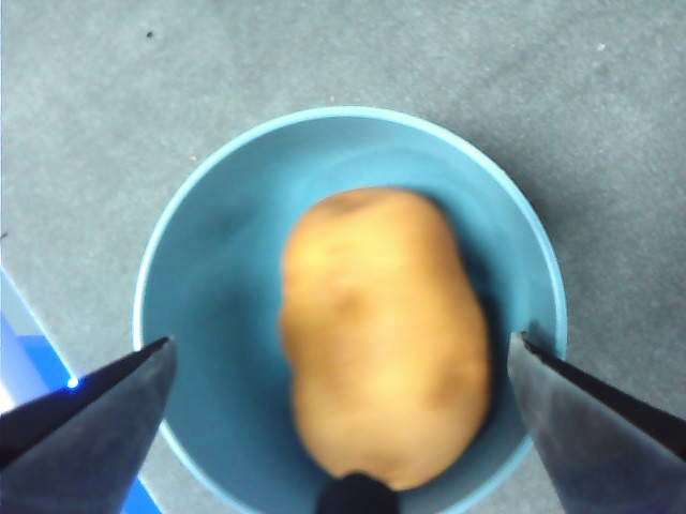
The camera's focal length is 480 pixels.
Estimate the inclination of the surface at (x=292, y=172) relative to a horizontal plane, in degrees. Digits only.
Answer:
70
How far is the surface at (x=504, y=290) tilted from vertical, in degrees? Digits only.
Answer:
30
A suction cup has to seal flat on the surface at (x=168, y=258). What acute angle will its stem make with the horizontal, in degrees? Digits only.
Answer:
16
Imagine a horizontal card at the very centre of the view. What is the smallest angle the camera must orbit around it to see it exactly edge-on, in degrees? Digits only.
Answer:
82
